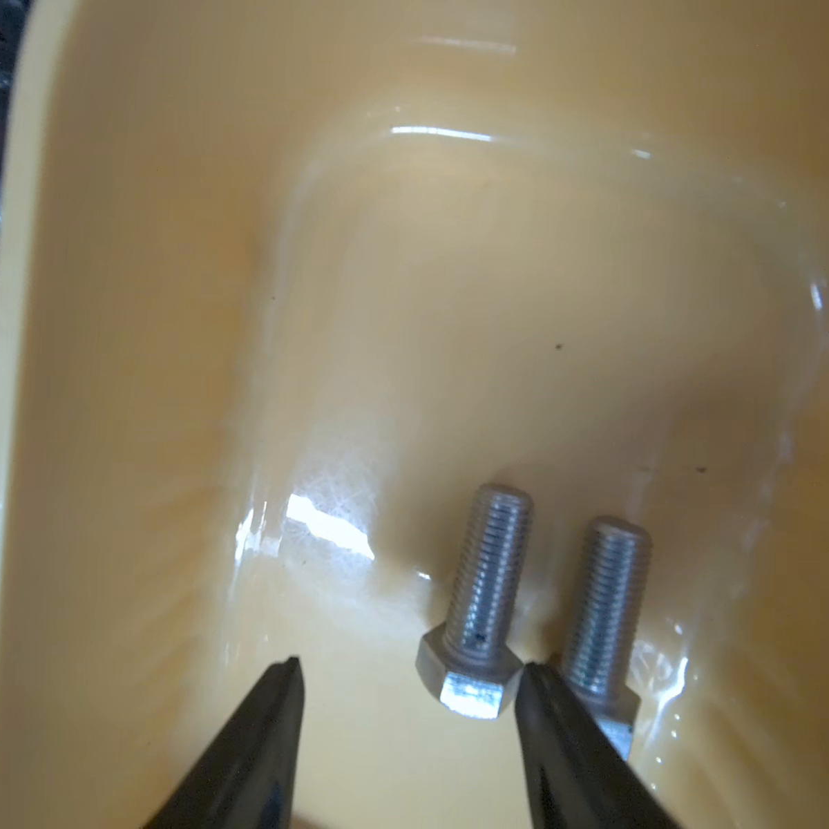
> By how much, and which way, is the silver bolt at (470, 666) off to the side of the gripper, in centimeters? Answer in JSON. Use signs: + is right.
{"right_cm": 1.5}
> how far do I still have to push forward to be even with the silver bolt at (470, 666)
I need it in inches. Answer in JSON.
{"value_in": 0.6}
